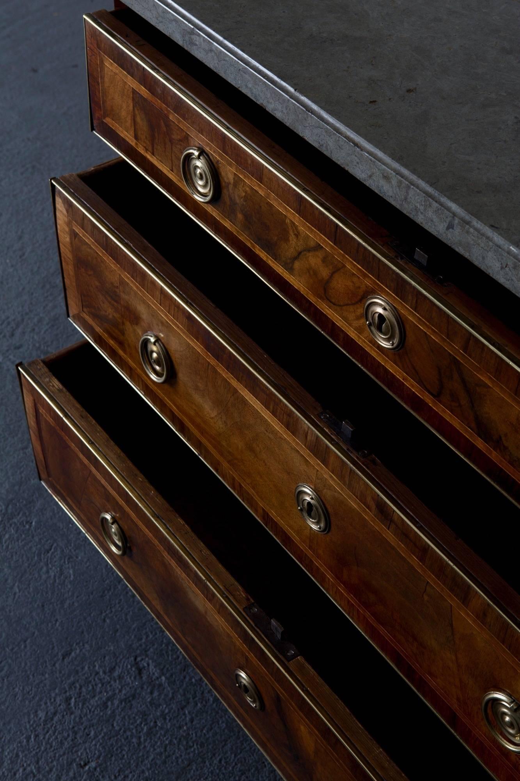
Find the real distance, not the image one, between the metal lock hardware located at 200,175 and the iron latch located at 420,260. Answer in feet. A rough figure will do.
1 foot.

